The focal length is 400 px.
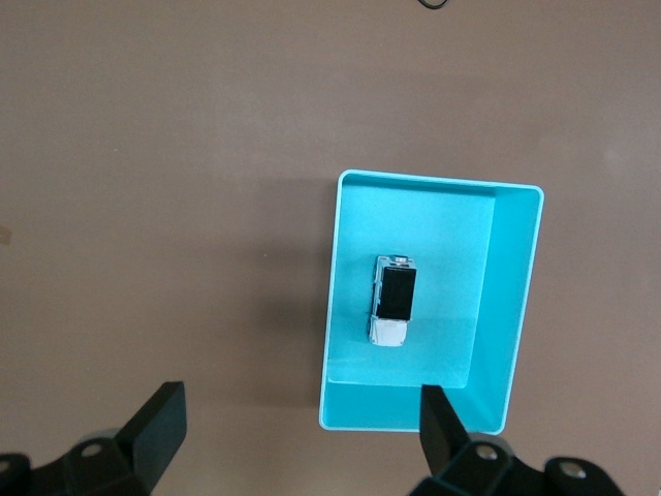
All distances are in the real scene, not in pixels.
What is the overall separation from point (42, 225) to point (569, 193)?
729mm

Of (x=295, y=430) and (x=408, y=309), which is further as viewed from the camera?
(x=295, y=430)

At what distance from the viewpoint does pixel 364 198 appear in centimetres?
55.1

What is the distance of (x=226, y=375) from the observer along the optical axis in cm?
58.0

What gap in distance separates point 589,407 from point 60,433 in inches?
31.76

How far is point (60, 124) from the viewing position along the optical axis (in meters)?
0.510

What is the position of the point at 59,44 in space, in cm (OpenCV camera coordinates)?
(-34.1, -25.5, 49.4)

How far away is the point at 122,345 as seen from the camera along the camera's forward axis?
0.563 m

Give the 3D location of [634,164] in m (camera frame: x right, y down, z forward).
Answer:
(0.431, -0.121, 0.566)

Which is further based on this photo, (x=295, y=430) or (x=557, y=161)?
(x=295, y=430)

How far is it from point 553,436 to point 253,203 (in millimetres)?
591

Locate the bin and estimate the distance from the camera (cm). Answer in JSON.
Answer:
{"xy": [510, 300], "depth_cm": 50.8}

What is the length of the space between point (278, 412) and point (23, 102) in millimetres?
539

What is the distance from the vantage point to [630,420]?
636 millimetres

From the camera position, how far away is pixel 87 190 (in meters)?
0.526

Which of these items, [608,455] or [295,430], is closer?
[295,430]

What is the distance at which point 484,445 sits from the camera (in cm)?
10.7

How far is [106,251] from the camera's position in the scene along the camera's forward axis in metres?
0.540

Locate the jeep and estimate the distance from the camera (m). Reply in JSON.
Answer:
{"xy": [394, 300], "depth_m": 0.524}
